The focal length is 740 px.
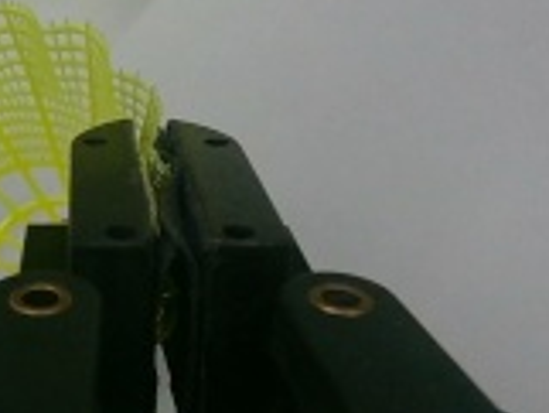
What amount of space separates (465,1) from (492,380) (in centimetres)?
9.9

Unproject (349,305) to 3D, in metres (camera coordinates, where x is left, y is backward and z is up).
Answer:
(-0.007, -0.081, -0.010)

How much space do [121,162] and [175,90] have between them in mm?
95

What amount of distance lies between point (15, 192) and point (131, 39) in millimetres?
58

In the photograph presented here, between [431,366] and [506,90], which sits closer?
[431,366]

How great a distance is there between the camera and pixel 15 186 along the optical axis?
0.17m

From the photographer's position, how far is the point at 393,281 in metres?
0.17

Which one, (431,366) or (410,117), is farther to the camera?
(410,117)

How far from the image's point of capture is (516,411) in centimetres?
15.2

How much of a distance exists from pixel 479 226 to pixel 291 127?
47mm

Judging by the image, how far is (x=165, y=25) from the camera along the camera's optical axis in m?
0.20

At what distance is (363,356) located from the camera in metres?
0.07

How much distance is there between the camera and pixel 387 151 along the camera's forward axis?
182 mm

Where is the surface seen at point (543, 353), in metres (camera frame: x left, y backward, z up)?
(-0.050, -0.158, -0.028)

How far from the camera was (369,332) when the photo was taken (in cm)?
7.6

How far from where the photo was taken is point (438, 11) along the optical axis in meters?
0.20

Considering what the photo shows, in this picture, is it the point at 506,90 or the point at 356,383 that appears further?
the point at 506,90

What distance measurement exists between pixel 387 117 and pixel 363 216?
2.8 centimetres

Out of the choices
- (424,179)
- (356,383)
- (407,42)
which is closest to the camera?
(356,383)

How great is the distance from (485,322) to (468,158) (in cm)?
3.9

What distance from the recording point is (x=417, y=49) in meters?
0.20

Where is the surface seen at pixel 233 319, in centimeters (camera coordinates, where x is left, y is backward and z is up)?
(0.5, -8.6, -1.3)

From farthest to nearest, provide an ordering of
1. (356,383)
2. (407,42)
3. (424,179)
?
(407,42)
(424,179)
(356,383)
